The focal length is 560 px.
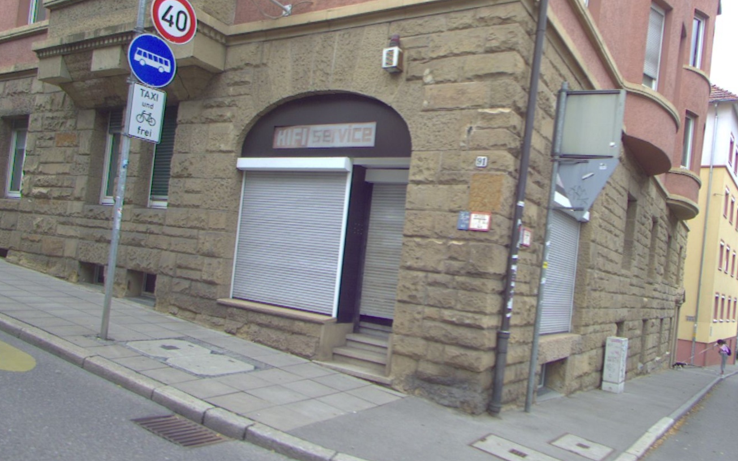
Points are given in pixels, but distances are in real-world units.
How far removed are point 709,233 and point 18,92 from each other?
30.9 meters

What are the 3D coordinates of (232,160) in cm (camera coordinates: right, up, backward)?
(-205, 102, -869)

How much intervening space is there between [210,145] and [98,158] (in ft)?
10.6

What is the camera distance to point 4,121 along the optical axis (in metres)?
13.1

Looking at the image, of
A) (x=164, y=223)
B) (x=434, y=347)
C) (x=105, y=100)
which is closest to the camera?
(x=434, y=347)

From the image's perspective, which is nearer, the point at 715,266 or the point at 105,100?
the point at 105,100

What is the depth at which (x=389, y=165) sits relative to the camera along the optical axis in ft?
24.3

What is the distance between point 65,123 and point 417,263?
849 cm

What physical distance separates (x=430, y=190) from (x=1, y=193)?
1095cm

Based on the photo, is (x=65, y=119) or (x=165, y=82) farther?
(x=65, y=119)

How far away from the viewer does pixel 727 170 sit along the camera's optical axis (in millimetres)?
29750

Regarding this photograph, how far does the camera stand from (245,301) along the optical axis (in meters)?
8.55

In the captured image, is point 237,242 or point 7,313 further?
point 237,242

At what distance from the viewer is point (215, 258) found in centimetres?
872

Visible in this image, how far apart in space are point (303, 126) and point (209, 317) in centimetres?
314

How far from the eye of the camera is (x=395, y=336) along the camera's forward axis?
7185 mm

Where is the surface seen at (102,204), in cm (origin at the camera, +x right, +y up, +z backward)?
(-503, 46, -1103)

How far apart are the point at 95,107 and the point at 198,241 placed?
3.95 metres

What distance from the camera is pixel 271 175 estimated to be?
855cm

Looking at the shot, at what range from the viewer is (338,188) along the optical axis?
25.5 ft

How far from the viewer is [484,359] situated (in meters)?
6.06

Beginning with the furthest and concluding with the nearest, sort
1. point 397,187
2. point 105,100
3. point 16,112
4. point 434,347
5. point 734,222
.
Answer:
point 734,222
point 16,112
point 105,100
point 397,187
point 434,347

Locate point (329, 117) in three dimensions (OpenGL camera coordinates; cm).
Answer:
(-54, 150, -790)
